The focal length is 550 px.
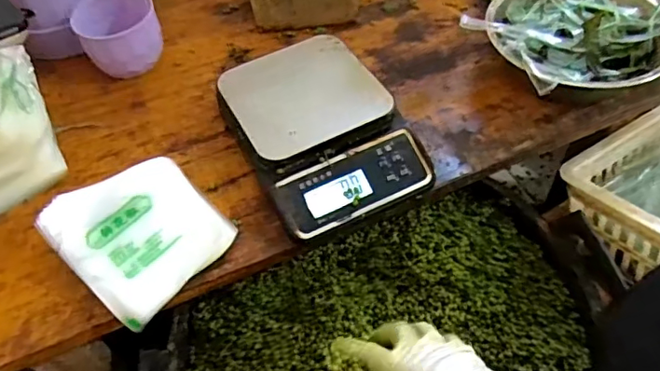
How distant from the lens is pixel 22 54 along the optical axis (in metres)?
0.586

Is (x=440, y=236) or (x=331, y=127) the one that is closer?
(x=331, y=127)

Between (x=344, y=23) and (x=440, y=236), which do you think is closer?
(x=440, y=236)

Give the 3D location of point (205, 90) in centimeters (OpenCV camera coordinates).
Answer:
(-14.6, -11.1, 64.2)

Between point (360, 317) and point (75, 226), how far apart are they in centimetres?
28.3

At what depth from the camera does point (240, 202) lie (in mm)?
535

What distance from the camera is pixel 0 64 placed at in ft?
1.638

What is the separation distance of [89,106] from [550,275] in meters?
0.564

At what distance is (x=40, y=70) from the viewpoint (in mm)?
691

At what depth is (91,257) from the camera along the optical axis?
475 millimetres

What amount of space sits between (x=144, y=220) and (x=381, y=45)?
1.156 feet

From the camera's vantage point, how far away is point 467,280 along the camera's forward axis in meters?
0.596

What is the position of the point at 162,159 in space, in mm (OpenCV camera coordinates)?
(-170, -26, 555)

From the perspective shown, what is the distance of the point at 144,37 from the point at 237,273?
13.05 inches

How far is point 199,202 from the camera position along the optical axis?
0.515m

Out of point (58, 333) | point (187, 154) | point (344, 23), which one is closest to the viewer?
point (58, 333)

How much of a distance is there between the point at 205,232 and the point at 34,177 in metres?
0.201

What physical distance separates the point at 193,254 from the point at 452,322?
28.0 cm

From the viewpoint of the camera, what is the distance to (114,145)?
602 mm

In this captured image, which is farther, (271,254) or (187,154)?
(187,154)

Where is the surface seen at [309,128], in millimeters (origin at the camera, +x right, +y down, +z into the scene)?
(-19, -54, 518)

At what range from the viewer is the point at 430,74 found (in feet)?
2.096

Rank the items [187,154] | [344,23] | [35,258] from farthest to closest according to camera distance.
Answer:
1. [344,23]
2. [187,154]
3. [35,258]
